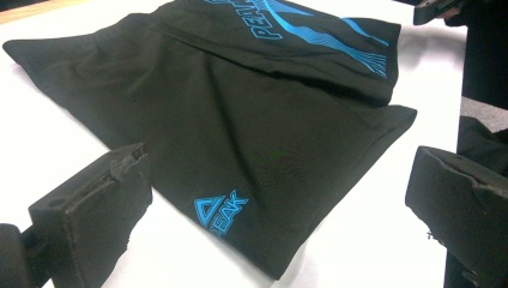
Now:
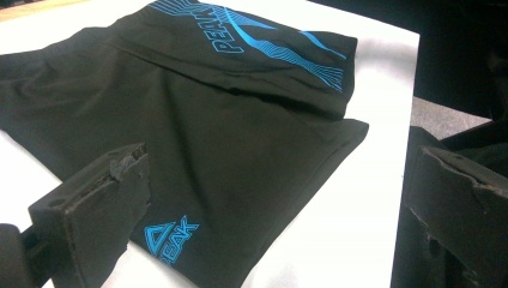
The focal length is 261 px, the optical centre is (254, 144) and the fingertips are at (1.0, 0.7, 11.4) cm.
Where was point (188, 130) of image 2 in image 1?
[232, 110]
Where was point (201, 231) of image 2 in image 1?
[251, 205]
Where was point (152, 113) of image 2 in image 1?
[197, 94]
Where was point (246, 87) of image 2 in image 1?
[288, 70]
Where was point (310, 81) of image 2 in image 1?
[353, 66]
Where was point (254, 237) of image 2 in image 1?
[302, 214]
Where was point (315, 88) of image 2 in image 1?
[358, 73]
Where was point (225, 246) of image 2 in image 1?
[275, 221]
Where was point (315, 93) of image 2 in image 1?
[359, 78]
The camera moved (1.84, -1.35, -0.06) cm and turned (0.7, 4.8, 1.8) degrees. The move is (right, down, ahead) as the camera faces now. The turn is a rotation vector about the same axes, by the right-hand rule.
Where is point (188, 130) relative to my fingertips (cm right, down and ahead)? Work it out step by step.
In image 1: (232, 110)
Lens distortion: small
Without the rotation = (232, 110) rotated by (-0.7, -4.8, -1.8) degrees = (209, 114)
Shift in x = 209 - 188 = 21 px
Pixels from centre = 209 - 254 = -45 px
Depth = (focal length · move right - pixels from centre · move ahead) / shift = (261 · 1.84 - (-45) · (-0.06)) / 21 = (480.24 - 2.7) / 21 = 477.54 / 21 = 22.7 cm
Right of the camera = (x - centre x) · depth / focal length = (188 - 254) · 22.7 / 261 = -5.7 cm
Down from the camera = (y - centre y) · depth / focal length = (130 - 144) · 22.7 / 261 = -1.2 cm
From the fingertips = (right, down, depth) - fingertips = (-5.7, -1.2, 22.7) - (1.0, 0.7, 11.4) = (-6.7, -1.9, 11.3) cm
Between the fingers? no
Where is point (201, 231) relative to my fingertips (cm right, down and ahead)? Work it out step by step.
In image 1: (251, 205)
Lens distortion: small
Without the rotation = (251, 205) rotated by (-0.7, -4.8, -1.8) degrees = (231, 209)
Shift in x = 231 - 201 = 30 px
Pixels from centre = 231 - 254 = -23 px
Depth = (focal length · move right - pixels from centre · move ahead) / shift = (261 · 1.84 - (-23) · (-0.06)) / 30 = (480.24 - 1.38) / 30 = 478.86 / 30 = 16.0 cm
Right of the camera = (x - centre x) · depth / focal length = (201 - 254) · 16.0 / 261 = -3.2 cm
Down from the camera = (y - centre y) · depth / focal length = (231 - 144) · 16.0 / 261 = 5.3 cm
From the fingertips = (right, down, depth) - fingertips = (-3.2, 5.3, 16.0) - (1.0, 0.7, 11.4) = (-4.2, 4.6, 4.6) cm
Between the fingers? no
